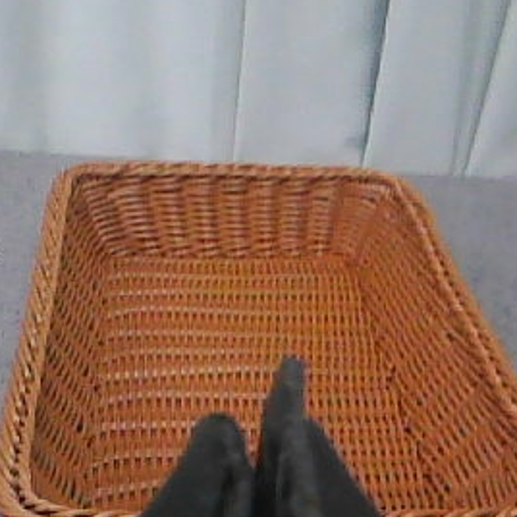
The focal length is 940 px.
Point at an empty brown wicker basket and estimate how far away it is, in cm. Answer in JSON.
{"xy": [423, 317], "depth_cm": 54.7}
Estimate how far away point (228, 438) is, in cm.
11.6
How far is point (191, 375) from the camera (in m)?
0.534
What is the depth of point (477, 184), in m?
0.829
